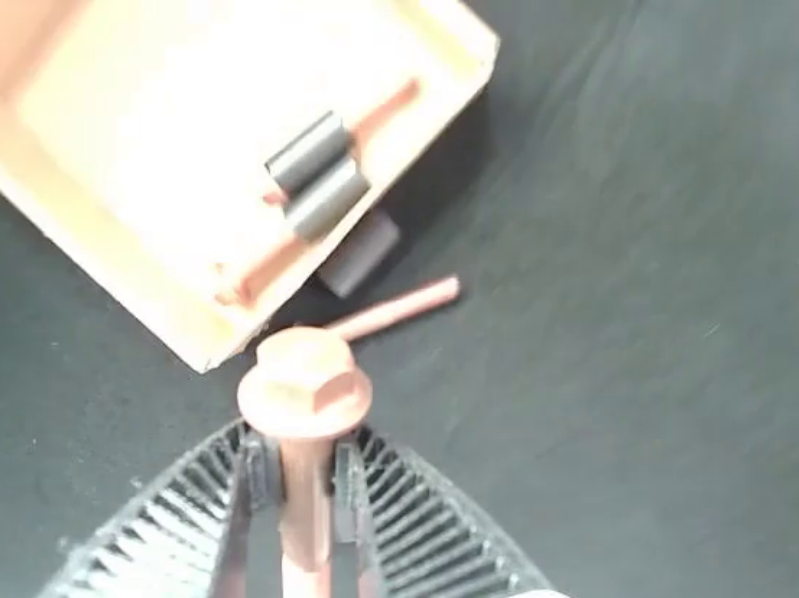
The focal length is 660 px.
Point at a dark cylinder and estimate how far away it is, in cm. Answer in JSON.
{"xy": [325, 140], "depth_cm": 25.3}
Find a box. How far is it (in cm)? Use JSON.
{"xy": [127, 122], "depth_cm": 27.0}
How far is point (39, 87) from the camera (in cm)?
27.1
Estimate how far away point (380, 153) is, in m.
0.260
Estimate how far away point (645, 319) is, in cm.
26.2
